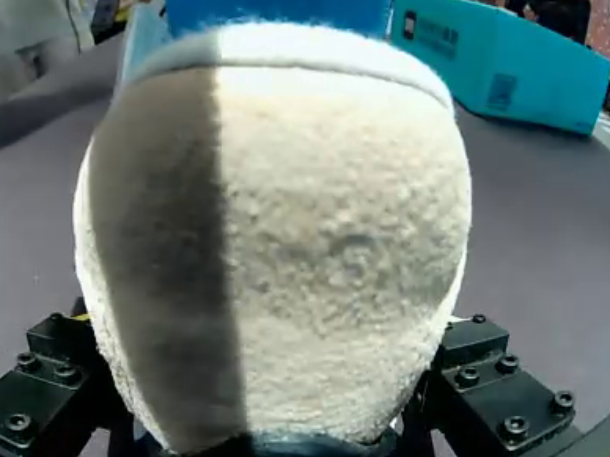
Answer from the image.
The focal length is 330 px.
What depth does the camera see the spot at pixel (76,156) at?
8.4 inches
nearer the camera? the spot at pixel (533,286) or the spot at pixel (536,209)
the spot at pixel (533,286)
What's the straight distance from the spot at pixel (533,286) over to the spot at pixel (536,209)?
3.7 inches
So how far away from us is the spot at pixel (406,88) in this picture?
1.9 inches
Which would the camera see as farther away: the spot at pixel (475,263) or the spot at pixel (547,116)?
the spot at pixel (547,116)
Compute the depth of the spot at pixel (283,296) in camera coordinates.
1.9 inches
